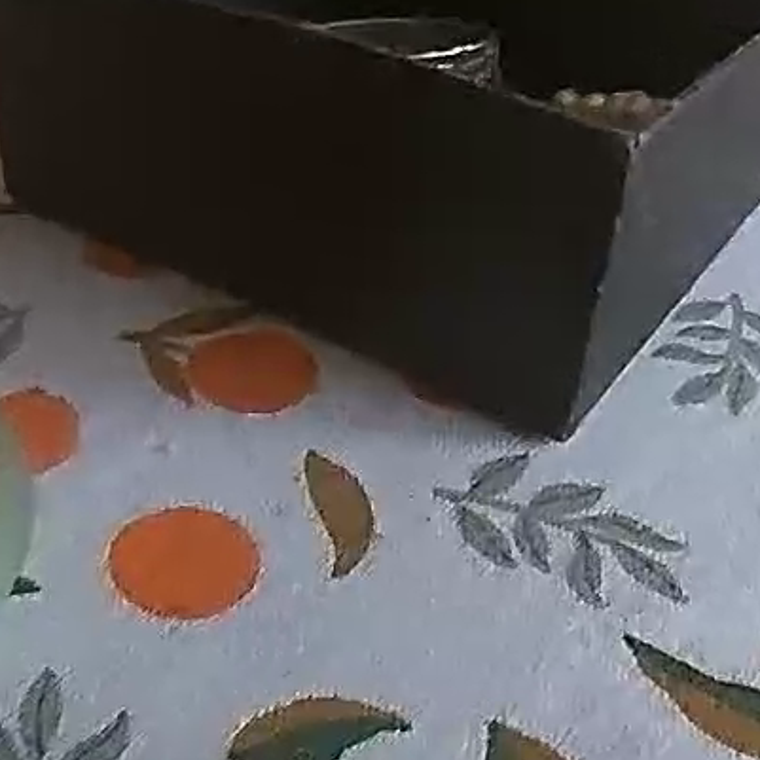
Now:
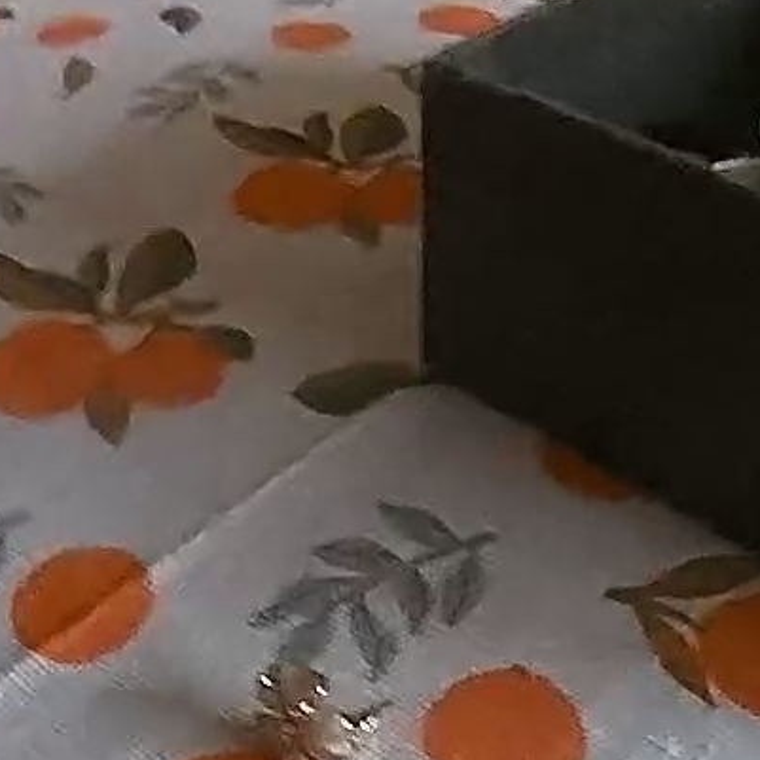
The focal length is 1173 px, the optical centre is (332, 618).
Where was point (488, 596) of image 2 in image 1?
[23, 346]
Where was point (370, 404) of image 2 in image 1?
out of view
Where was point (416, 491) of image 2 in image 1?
out of view
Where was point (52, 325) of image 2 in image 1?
out of view
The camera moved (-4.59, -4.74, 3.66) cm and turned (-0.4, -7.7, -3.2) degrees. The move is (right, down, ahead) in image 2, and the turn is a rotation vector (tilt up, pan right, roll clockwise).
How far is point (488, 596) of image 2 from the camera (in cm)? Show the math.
Match in image 1: (23, 346)
Lens distortion: too large to triangulate
Depth by eye ≈ 16.2 cm
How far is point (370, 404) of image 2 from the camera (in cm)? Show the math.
Match in image 1: out of view, so can't triangulate
Depth by eye ≈ 18.7 cm
